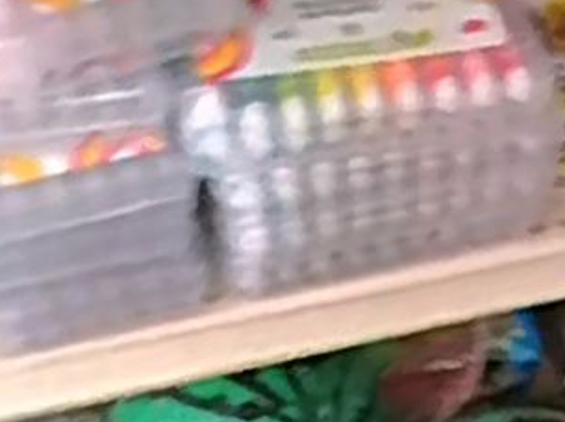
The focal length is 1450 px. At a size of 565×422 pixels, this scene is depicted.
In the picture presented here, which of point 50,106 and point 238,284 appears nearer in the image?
point 50,106

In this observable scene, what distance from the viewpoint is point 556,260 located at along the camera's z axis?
25.42 inches

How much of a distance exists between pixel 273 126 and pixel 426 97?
0.198ft

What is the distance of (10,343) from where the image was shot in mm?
601

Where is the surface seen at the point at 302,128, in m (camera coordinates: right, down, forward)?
(0.008, -0.032, 0.553)

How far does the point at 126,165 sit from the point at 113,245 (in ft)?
0.12

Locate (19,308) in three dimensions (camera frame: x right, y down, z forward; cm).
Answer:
(-10.5, 3.9, 59.1)

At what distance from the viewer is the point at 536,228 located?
65.3 centimetres

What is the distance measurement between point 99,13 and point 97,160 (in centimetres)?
5.9

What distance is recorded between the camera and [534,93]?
566 millimetres

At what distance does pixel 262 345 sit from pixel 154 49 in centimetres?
15.4

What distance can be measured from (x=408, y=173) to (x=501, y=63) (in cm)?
5.8

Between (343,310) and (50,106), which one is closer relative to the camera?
(50,106)

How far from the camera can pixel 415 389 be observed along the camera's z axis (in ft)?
3.25

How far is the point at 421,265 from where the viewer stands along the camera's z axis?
632mm

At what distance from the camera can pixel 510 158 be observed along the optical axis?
603 mm

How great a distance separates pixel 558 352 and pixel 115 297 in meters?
0.48

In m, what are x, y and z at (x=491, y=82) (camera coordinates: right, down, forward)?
(0.082, -0.050, 0.560)

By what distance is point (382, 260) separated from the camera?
629mm

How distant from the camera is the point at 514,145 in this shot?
0.59m
